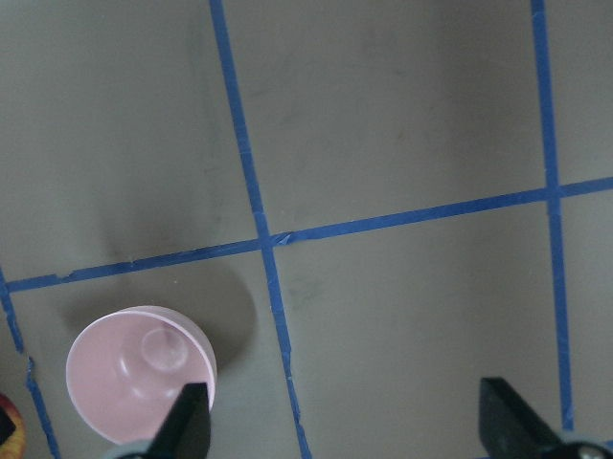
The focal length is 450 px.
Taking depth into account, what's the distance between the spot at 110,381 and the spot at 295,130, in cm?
That's roughly 27.3 cm.

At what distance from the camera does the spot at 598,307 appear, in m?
0.371 m, roughly.

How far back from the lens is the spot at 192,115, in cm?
I'd say 35.7 cm.

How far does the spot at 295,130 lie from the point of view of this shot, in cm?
35.5 cm, roughly.

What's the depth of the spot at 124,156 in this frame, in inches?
Somewhere near 14.4 in.

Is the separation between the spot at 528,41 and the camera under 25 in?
Yep

